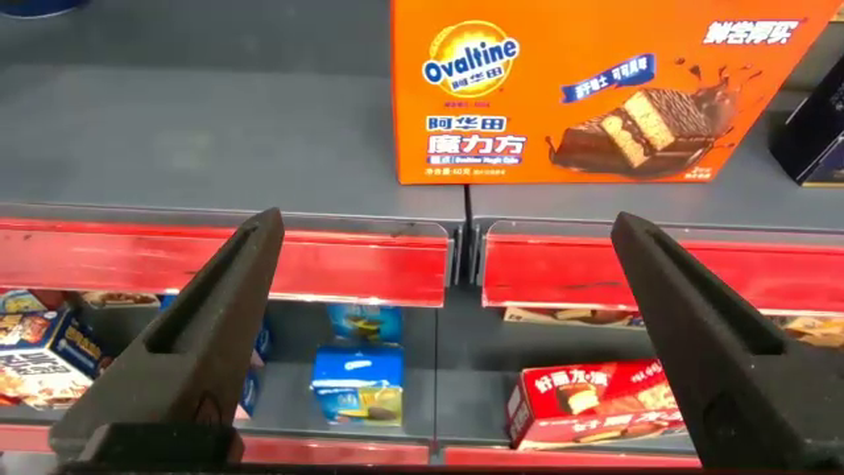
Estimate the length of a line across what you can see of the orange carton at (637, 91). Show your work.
Real size ≈ 17.8 cm
Edge pixels: (394, 91), (776, 91)
Size in pixels = 776 - 394 = 382 px
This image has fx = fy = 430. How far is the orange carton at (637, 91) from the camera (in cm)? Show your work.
Depth = focal length · real size / size in pixels = 430 · 17.8 / 382 = 20.0 cm
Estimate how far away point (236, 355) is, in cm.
9.1
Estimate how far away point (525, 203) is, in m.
0.236
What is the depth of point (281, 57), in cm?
33.6
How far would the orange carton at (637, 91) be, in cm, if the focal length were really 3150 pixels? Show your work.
Depth = focal length · real size / size in pixels = 3150 · 17.8 / 382 = 146.8 cm
